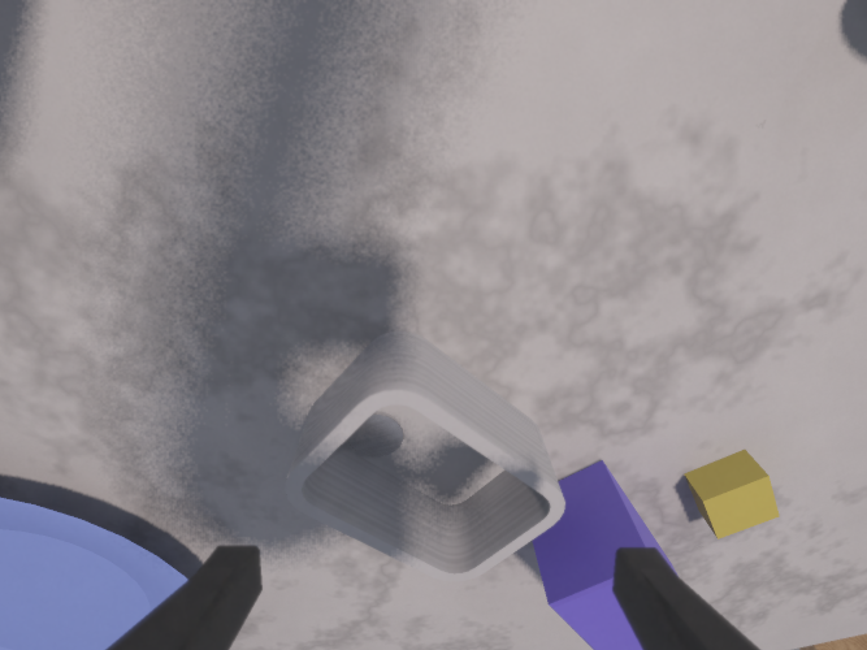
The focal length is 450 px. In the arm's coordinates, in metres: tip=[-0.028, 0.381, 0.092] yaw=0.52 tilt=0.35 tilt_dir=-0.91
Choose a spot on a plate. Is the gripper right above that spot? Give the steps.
Plate: at (56, 596)
Going straight down, the gripper lands at: (430, 367)
Gap right in the image ≈ -0.189 m
Gap up in the image ≈ -0.133 m
Image right, in the arm's axes = (cos(yaw), sin(yaw)) = (cos(0.52), sin(0.52)) = (0.868, 0.497)
Image up, in the arm's axes = (-sin(yaw), cos(yaw)) = (-0.497, 0.868)
Move = gap right · image right + gap up · image up = -0.189 · (0.868, 0.497) + (-0.133) · (-0.497, 0.868) = (-0.098, -0.209) m
Goal = tip + move = (-0.028, 0.381) + (-0.098, -0.209) = (-0.126, 0.172) m
Distance to move = √((-0.098)² + (-0.209)²) = 0.231 m
Lined up (within 0.02 m)? 0.231 ≥ 0.02, so no
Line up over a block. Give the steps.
Block: at (590, 567)
Going straight down, the gripper lands at: (430, 367)
Gap right in the image ≈ 0.060 m
Gap up in the image ≈ -0.066 m
Image right, in the arm's axes = (cos(yaw), sin(yaw)) = (cos(0.52), sin(0.52)) = (0.868, 0.497)
Image up, in the arm's axes = (-sin(yaw), cos(yaw)) = (-0.497, 0.868)
Move = gap right · image right + gap up · image up = 0.060 · (0.868, 0.497) + (-0.066) · (-0.497, 0.868) = (0.085, -0.027) m
Goal = tip + move = (-0.028, 0.381) + (0.085, -0.027) = (0.057, 0.354) m
Distance to move = √(0.085² + (-0.027)²) = 0.089 m
Lined up before moving (within 0.02 m)? 0.089 ≥ 0.02, so no
